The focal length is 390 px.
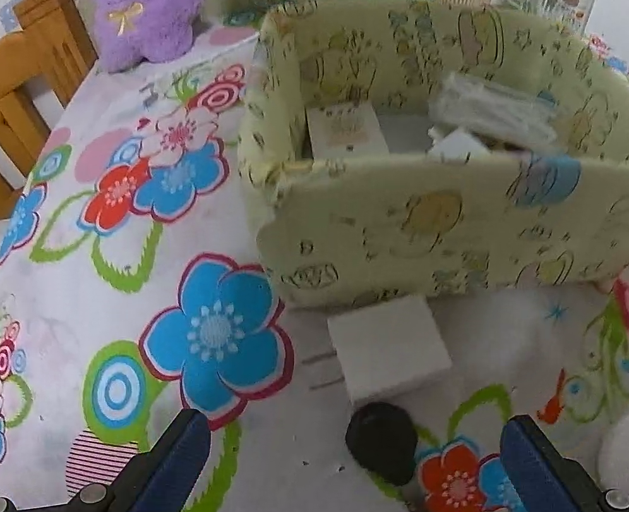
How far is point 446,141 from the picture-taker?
201 millimetres

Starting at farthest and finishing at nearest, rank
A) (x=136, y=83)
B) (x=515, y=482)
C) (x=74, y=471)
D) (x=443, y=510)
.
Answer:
(x=136, y=83) > (x=74, y=471) > (x=443, y=510) > (x=515, y=482)

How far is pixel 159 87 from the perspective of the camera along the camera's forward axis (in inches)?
13.63

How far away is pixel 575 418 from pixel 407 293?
0.110 metres

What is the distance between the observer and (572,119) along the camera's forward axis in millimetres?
196

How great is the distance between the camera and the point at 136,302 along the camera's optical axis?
0.213 m

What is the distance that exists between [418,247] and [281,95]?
0.097 metres

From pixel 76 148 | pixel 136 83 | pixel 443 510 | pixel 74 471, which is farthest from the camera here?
pixel 136 83

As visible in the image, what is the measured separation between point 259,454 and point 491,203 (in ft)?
0.475

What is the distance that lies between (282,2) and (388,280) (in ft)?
1.455

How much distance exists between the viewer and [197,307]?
207 mm

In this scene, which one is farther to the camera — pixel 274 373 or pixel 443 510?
pixel 274 373

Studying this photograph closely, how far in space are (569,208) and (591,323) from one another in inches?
3.82

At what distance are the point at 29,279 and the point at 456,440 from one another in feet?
0.985

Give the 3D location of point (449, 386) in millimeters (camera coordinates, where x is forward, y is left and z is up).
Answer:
(169, -64, -61)

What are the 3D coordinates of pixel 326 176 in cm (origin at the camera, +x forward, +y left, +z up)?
(11.2, -0.3, 2.3)

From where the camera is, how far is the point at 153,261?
227 millimetres

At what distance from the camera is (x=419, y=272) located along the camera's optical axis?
0.164 m

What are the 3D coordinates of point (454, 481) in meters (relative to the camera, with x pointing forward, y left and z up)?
(0.144, -0.062, -0.100)

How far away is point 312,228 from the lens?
0.434ft

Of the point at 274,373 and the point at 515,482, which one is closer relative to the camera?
the point at 515,482

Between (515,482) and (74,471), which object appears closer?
(515,482)

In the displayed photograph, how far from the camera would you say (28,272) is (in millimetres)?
238
